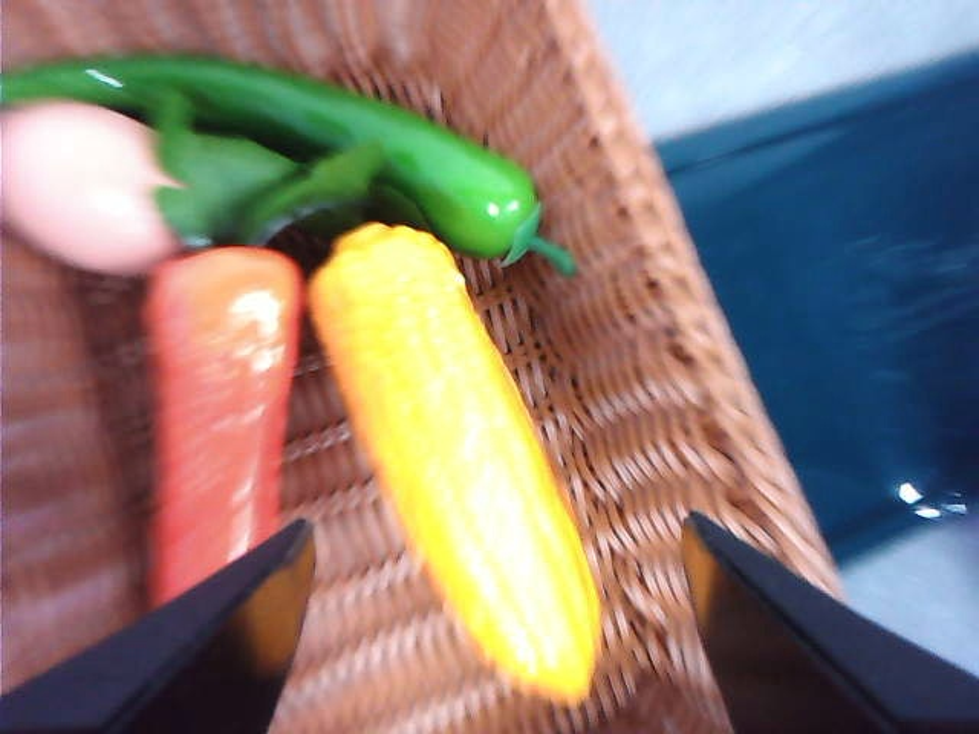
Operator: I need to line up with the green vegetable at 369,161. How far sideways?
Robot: left 4.0 cm
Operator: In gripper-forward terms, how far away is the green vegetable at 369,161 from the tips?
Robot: approx. 11.0 cm
